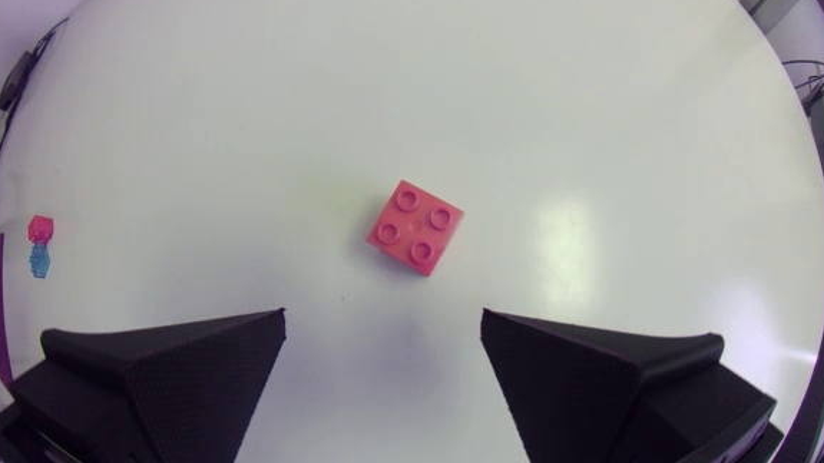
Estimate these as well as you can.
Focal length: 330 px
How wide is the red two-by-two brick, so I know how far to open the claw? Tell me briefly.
The estimated width of the red two-by-two brick is 0.031 meters.
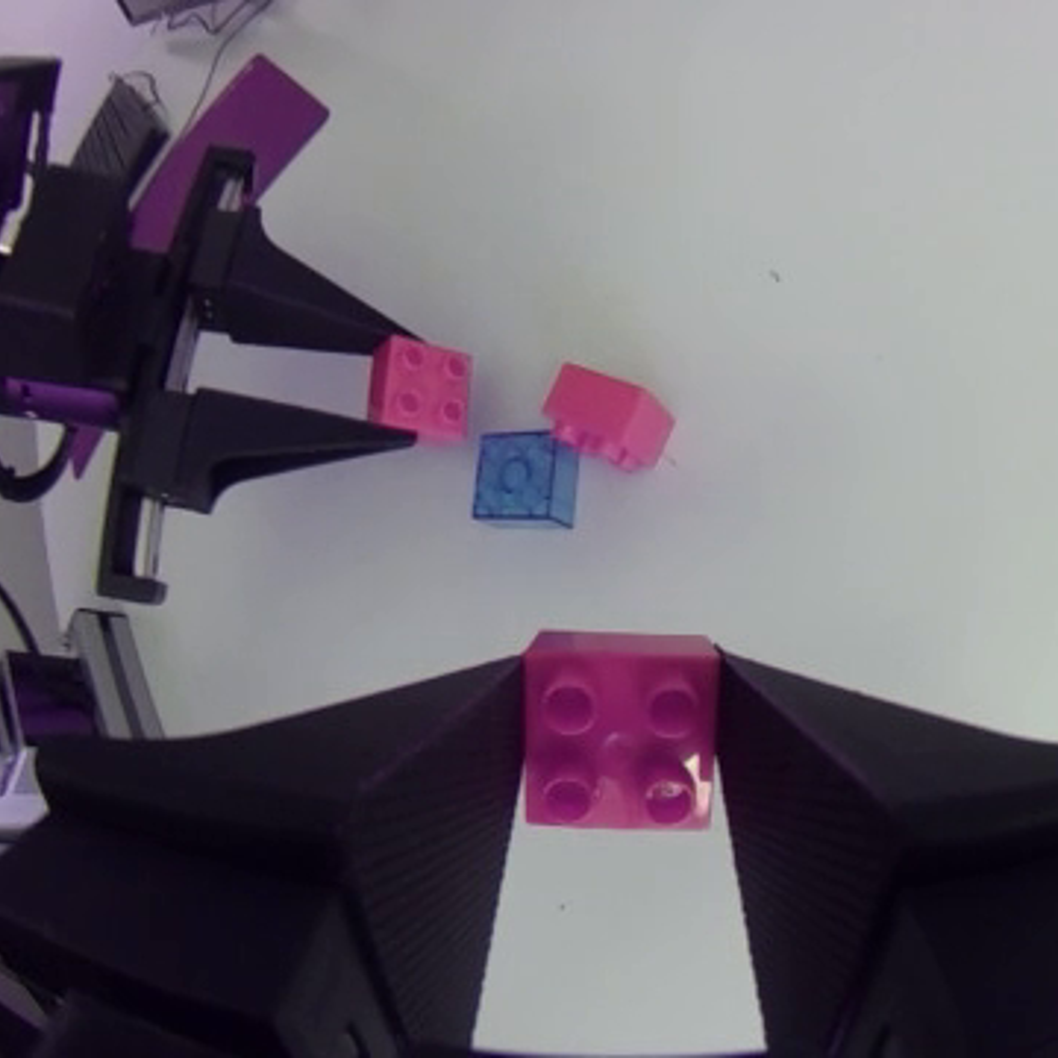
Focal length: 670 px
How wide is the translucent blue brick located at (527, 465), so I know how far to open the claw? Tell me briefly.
The estimated width of the translucent blue brick located at (527, 465) is 0.036 meters.
